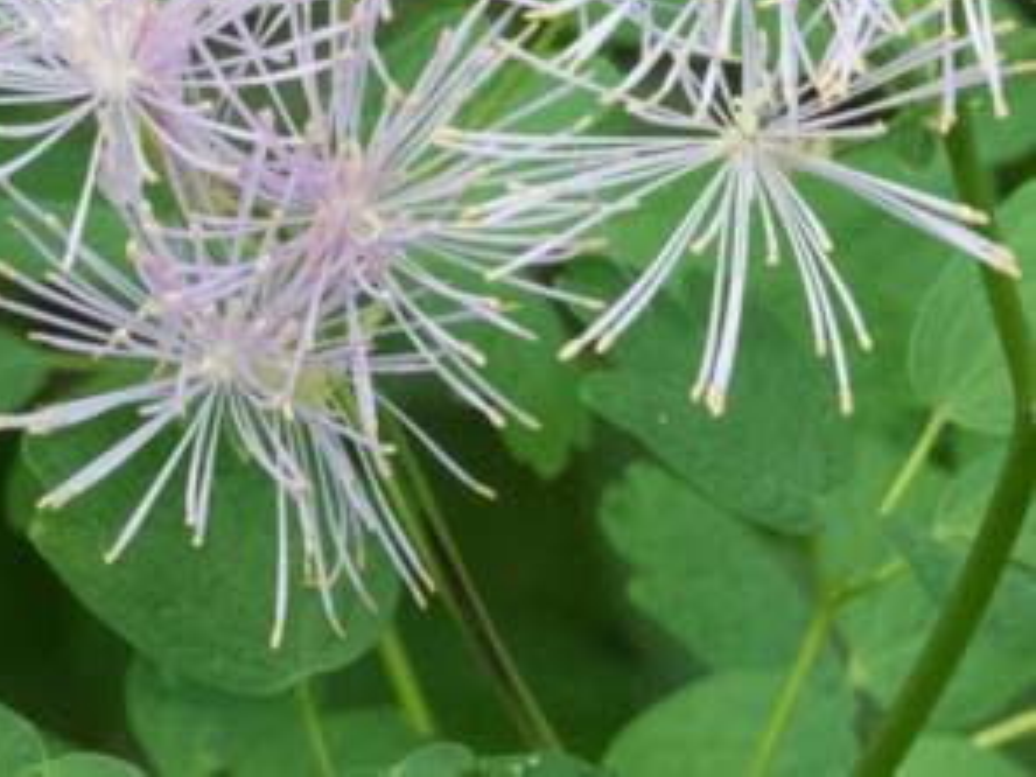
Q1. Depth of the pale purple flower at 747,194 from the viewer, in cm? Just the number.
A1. 17.1

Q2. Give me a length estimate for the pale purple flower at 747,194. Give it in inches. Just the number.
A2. 0.8

